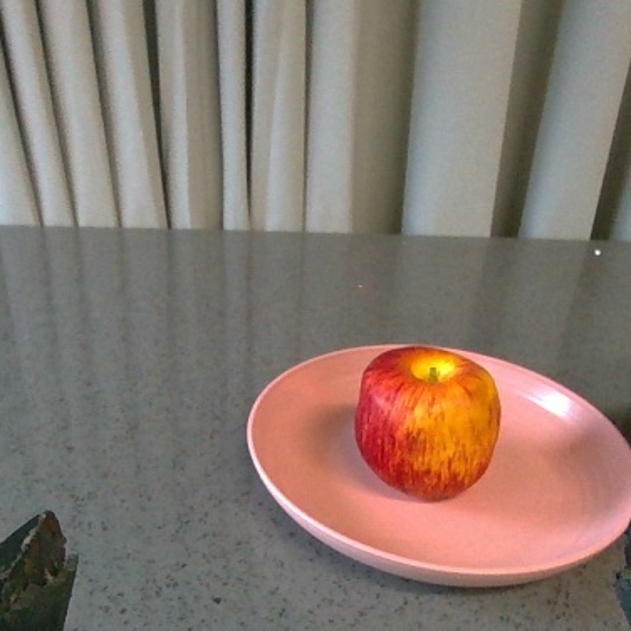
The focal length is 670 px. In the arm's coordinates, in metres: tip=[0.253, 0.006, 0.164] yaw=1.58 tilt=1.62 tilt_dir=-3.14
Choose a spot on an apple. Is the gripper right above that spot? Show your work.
Apple: at (428, 411)
Going straight down, the gripper lands: below the image
Offset right in the image ≈ 0.064 m
Offset up in the image ≈ 0.174 m
Image right, in the arm's axes = (cos(yaw), sin(yaw)) = (cos(1.58), sin(1.58)) = (-0.009, 1.000)
Image up, in the arm's axes = (-sin(yaw), cos(yaw)) = (-1.000, -0.009)
Move = offset right * image right + offset up * image up = 0.064 * (-0.009, 1.000) + 0.174 * (-1.000, -0.009) = (-0.175, 0.062) m
Target = tip + move = (0.253, 0.006) + (-0.175, 0.062) = (0.078, 0.068) m
Length of the move = sqrt((-0.175)^2 + 0.062^2) = 0.186 m
Lined up (within 0.02 m)? 0.186 >= 0.02, so no
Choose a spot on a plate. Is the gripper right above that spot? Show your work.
Plate: at (554, 497)
Going straight down, the gripper lands: below the image
Offset right in the image ≈ 0.136 m
Offset up in the image ≈ 0.184 m
Image right, in the arm's axes = (cos(yaw), sin(yaw)) = (cos(1.58), sin(1.58)) = (-0.009, 1.000)
Image up, in the arm's axes = (-sin(yaw), cos(yaw)) = (-1.000, -0.009)
Move = offset right * image right + offset up * image up = 0.136 * (-0.009, 1.000) + 0.184 * (-1.000, -0.009) = (-0.185, 0.134) m
Target = tip + move = (0.253, 0.006) + (-0.185, 0.134) = (0.068, 0.140) m
Length of the move = sqrt((-0.185)^2 + 0.134^2) = 0.228 m
Lined up (within 0.02 m)? 0.228 >= 0.02, so no
